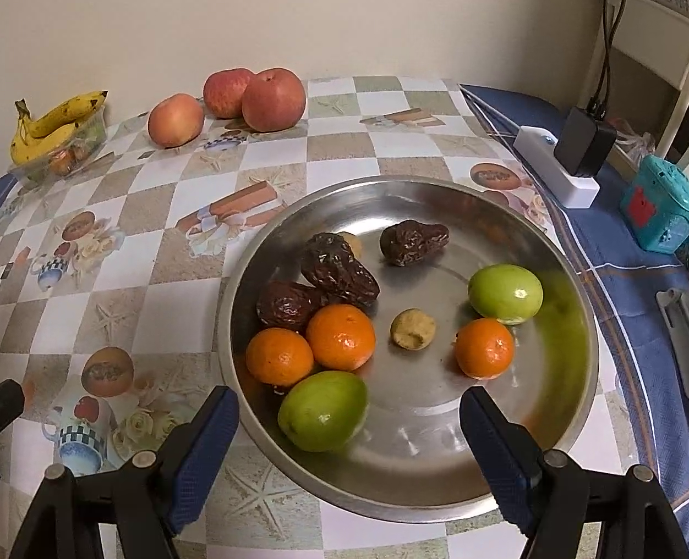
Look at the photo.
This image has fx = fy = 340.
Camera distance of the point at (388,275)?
Its depth is about 237 mm.
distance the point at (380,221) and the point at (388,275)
Best guess: 48 mm.
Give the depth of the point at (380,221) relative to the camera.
259 mm, roughly.
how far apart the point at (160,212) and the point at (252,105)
Straight line: 155 mm.
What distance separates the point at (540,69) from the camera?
The point at (540,69) sits about 427 mm away.
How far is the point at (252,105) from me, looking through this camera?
About 331 mm.
